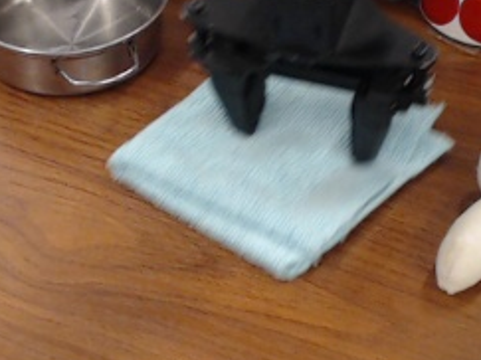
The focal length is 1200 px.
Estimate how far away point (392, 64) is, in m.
0.464
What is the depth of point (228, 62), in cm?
49.0
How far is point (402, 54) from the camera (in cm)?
46.5
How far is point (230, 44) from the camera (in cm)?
49.2
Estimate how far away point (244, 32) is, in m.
0.478
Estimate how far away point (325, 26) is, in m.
0.454
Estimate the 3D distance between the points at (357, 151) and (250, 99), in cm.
5.2
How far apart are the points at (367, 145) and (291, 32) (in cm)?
6.5
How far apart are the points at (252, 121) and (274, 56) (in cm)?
4.5
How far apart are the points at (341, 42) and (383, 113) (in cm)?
3.3
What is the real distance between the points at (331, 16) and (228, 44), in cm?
5.7
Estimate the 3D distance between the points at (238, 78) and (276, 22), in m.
0.038
